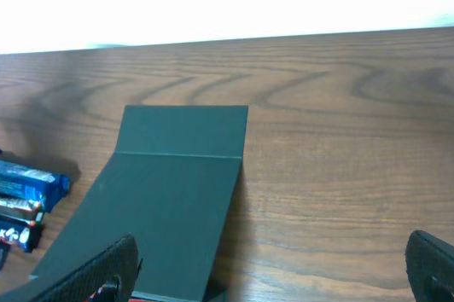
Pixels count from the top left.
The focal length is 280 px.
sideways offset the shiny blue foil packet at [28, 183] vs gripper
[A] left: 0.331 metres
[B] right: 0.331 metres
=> [A]
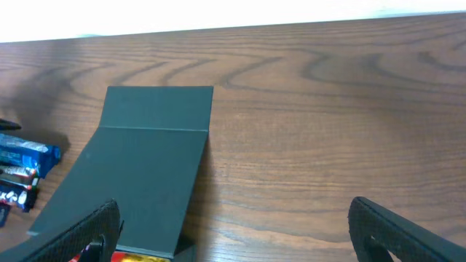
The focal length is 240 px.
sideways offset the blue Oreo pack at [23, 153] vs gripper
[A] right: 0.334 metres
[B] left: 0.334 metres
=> [B]
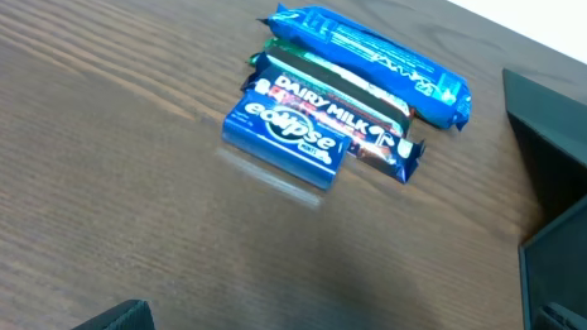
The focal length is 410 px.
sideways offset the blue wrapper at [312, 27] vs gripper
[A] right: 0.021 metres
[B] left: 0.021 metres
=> [B]
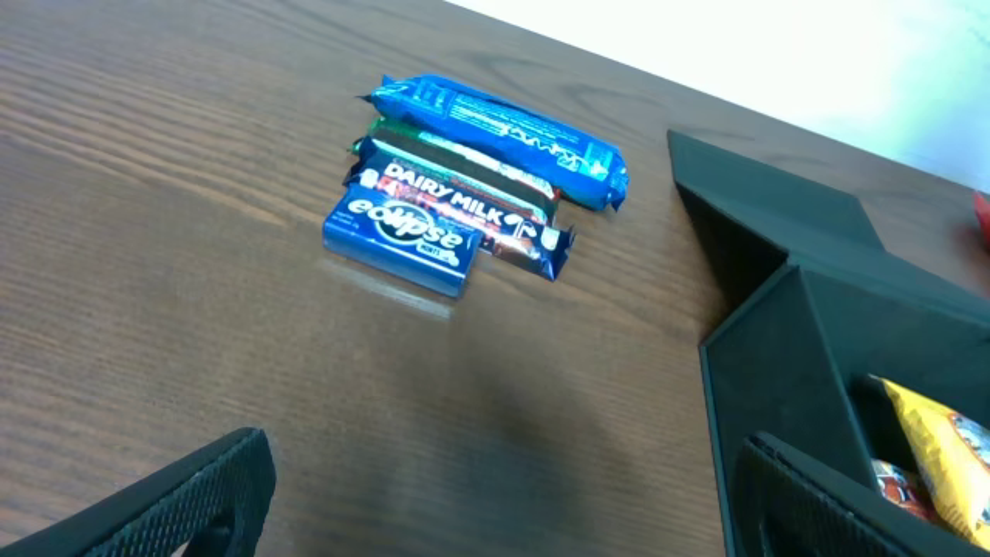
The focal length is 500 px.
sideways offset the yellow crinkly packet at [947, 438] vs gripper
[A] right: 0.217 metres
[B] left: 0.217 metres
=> [A]
